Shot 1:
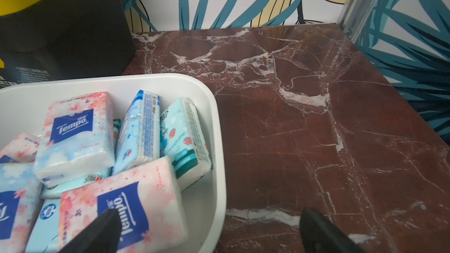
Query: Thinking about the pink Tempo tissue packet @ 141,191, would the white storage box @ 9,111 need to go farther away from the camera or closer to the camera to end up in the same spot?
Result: closer
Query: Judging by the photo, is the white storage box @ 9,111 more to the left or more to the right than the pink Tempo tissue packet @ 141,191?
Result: left
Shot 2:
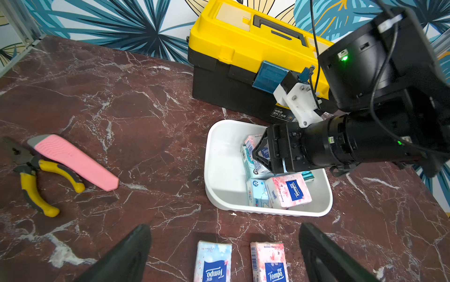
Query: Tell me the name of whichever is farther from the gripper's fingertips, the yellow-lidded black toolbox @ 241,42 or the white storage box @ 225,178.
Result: the yellow-lidded black toolbox
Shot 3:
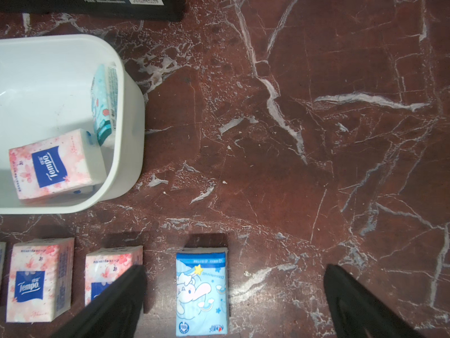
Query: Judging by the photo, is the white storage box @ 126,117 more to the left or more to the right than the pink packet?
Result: right
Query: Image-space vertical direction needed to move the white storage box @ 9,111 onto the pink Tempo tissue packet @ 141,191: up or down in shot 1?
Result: down
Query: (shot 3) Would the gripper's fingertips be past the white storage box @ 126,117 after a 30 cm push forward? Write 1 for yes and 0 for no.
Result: 1
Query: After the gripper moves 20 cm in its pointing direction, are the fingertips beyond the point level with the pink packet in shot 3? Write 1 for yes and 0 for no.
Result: 1
